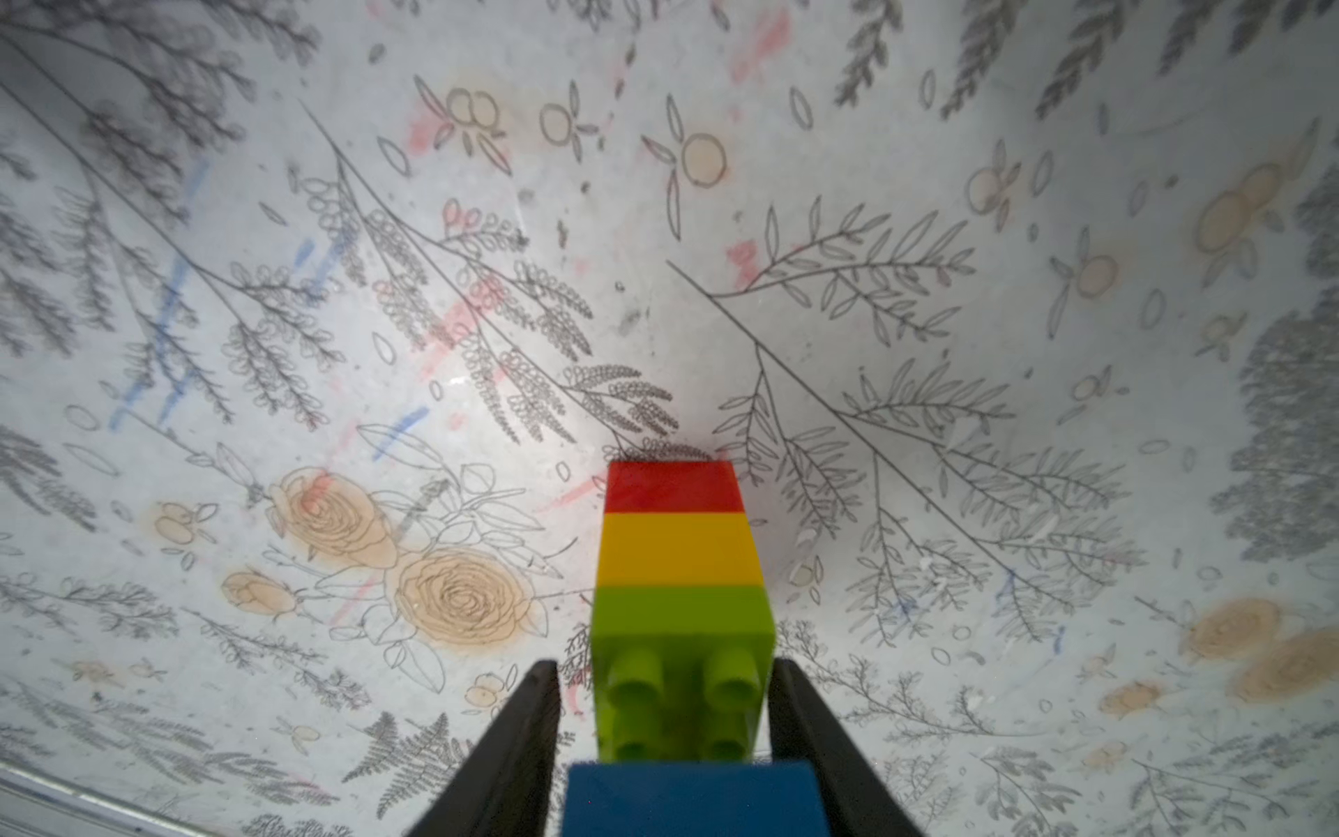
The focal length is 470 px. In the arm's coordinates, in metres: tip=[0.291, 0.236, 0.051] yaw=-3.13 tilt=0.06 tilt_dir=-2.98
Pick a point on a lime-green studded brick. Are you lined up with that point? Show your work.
Lime-green studded brick: pixel (680, 615)
Where the gripper would land: (665, 685)
Offset right in the picture ≈ 0.002 m
Offset up in the picture ≈ 0.023 m
Picture right, in the arm's axes = (cos(yaw), sin(yaw)) = (cos(-3.13), sin(-3.13)) = (-1.000, -0.012)
Picture up, in the arm's axes = (-sin(yaw), cos(yaw)) = (0.012, -1.000)
Move = offset right × picture right + offset up × picture up = 0.002 × (-1.000, -0.012) + 0.023 × (0.012, -1.000) = (-0.002, -0.023) m
New position = tip + move = (0.291, 0.236) + (-0.002, -0.023) = (0.289, 0.213) m
Length of the move = √((-0.002)² + (-0.023)²) = 0.023 m
Lined up (within 0.02 m)? 0.023 ≥ 0.02, so no
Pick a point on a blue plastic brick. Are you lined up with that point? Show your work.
Blue plastic brick: pixel (696, 801)
Where the gripper would land: (665, 685)
Offset right in the picture ≈ 0.001 m
Offset up in the picture ≈ 0.024 m (measured parallel to the ground, though from here the point appears below the landing spot)
Picture right, in the arm's axes = (cos(yaw), sin(yaw)) = (cos(-3.13), sin(-3.13)) = (-1.000, -0.012)
Picture up, in the arm's axes = (-sin(yaw), cos(yaw)) = (0.012, -1.000)
Move = offset right × picture right + offset up × picture up = 0.001 × (-1.000, -0.012) + 0.024 × (0.012, -1.000) = (-0.001, -0.024) m
New position = tip + move = (0.291, 0.236) + (-0.001, -0.024) = (0.290, 0.212) m
Length of the move = √((-0.001)² + (-0.024)²) = 0.024 m
Lined up (within 0.02 m)? 0.024 ≥ 0.02, so no
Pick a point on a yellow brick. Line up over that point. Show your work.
Yellow brick: pixel (677, 548)
Where the gripper would land: (665, 685)
Offset right in the picture ≈ 0.002 m
Offset up in the picture ≈ 0.024 m
Picture right, in the arm's axes = (cos(yaw), sin(yaw)) = (cos(-3.13), sin(-3.13)) = (-1.000, -0.012)
Picture up, in the arm's axes = (-sin(yaw), cos(yaw)) = (0.012, -1.000)
Move = offset right × picture right + offset up × picture up = 0.002 × (-1.000, -0.012) + 0.024 × (0.012, -1.000) = (-0.002, -0.024) m
New position = tip + move = (0.291, 0.236) + (-0.002, -0.024) = (0.289, 0.212) m
Length of the move = √((-0.002)² + (-0.024)²) = 0.024 m
Lined up already (within 0.02 m)? 0.024 ≥ 0.02, so no
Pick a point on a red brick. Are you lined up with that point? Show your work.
Red brick: pixel (669, 487)
Where the gripper would land: (665, 685)
Offset right in the picture ≈ 0.002 m
Offset up in the picture ≈ 0.026 m
Picture right, in the arm's axes = (cos(yaw), sin(yaw)) = (cos(-3.13), sin(-3.13)) = (-1.000, -0.012)
Picture up, in the arm's axes = (-sin(yaw), cos(yaw)) = (0.012, -1.000)
Move = offset right × picture right + offset up × picture up = 0.002 × (-1.000, -0.012) + 0.026 × (0.012, -1.000) = (-0.002, -0.026) m
New position = tip + move = (0.291, 0.236) + (-0.002, -0.026) = (0.289, 0.210) m
Length of the move = √((-0.002)² + (-0.026)²) = 0.026 m
Lined up (within 0.02 m)? 0.026 ≥ 0.02, so no
